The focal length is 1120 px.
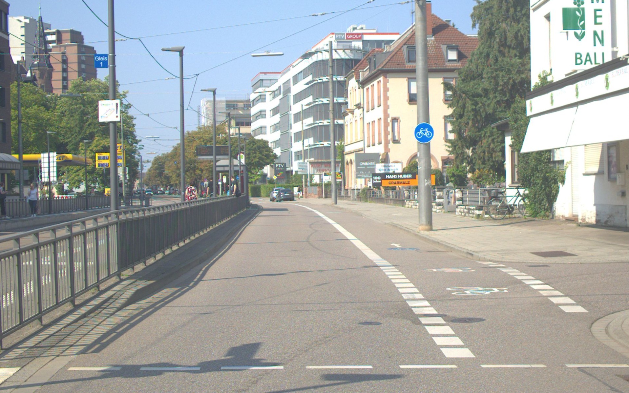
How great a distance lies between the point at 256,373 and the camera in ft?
29.5

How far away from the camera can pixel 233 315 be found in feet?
41.4

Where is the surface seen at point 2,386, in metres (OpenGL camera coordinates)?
(-2.32, -1.40, -8.37)

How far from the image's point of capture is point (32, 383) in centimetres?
849

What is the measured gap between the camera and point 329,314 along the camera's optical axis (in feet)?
41.7

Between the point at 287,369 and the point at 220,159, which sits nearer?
the point at 287,369

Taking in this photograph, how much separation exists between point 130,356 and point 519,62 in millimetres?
50045

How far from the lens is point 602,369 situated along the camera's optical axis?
365 inches

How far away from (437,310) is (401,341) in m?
2.23

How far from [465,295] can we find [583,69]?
15.9 m

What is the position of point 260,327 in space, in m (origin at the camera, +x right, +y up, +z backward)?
(-0.56, -1.34, -11.56)

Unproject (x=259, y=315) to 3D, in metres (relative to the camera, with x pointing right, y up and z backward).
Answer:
(-0.63, -1.34, -12.78)

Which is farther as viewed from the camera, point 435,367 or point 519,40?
point 519,40

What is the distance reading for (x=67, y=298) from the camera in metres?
11.9

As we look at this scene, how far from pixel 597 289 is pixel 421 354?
554 centimetres

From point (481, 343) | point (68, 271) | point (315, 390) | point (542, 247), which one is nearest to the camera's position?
point (315, 390)

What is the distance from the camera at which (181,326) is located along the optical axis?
1168 cm

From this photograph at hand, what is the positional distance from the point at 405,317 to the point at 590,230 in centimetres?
1774

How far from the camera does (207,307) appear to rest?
1355cm

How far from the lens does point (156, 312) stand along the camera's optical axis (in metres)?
13.1

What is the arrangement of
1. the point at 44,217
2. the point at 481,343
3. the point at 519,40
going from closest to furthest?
the point at 481,343
the point at 44,217
the point at 519,40

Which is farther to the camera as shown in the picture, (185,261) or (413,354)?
(185,261)

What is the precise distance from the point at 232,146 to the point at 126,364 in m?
43.6
